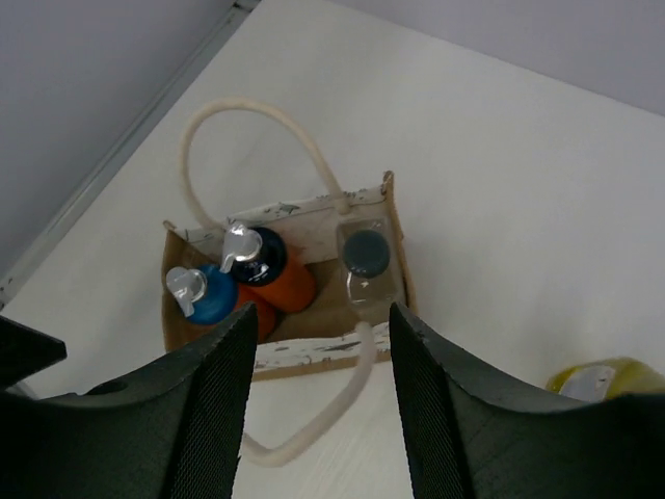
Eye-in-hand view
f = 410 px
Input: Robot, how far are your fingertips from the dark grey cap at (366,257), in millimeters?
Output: Roughly 155 mm.
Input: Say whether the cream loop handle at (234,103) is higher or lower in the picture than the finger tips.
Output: Higher.
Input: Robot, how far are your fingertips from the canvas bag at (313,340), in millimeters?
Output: Roughly 178 mm.
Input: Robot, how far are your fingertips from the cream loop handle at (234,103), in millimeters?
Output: Roughly 210 mm.
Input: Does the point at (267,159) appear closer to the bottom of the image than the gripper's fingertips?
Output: No.
